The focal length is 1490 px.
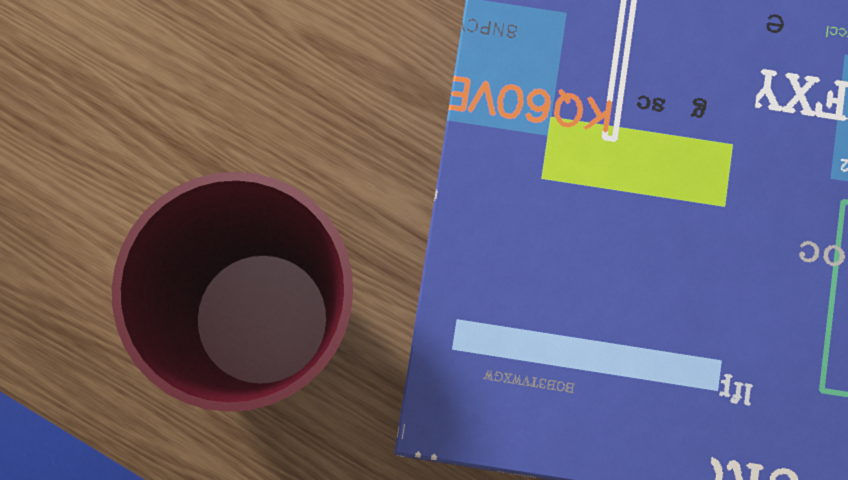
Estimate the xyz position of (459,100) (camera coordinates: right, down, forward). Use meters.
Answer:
(0.013, -0.051, 0.545)

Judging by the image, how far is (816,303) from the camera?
53.3cm

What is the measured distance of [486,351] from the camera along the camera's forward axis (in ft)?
1.740

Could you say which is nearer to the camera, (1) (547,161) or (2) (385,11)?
(1) (547,161)

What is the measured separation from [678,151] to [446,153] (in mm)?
84

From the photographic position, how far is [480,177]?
54.1 cm

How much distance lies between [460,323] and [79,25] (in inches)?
8.12

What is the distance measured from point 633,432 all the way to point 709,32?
0.149m

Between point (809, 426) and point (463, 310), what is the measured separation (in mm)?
129

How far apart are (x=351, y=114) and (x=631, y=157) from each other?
12.1cm

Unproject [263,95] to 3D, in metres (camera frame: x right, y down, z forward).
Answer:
(-0.065, -0.058, 0.601)

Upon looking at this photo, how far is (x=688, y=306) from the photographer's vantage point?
533 mm

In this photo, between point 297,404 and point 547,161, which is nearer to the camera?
point 547,161

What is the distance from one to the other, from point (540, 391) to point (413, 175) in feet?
0.374

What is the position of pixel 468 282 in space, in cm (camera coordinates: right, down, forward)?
(1.6, 1.5, 53.4)

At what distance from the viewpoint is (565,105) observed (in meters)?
0.545

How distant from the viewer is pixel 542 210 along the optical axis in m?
0.539

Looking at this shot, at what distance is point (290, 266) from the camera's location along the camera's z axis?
0.586 metres

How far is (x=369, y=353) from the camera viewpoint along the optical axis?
0.585m

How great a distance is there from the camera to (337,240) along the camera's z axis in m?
0.496
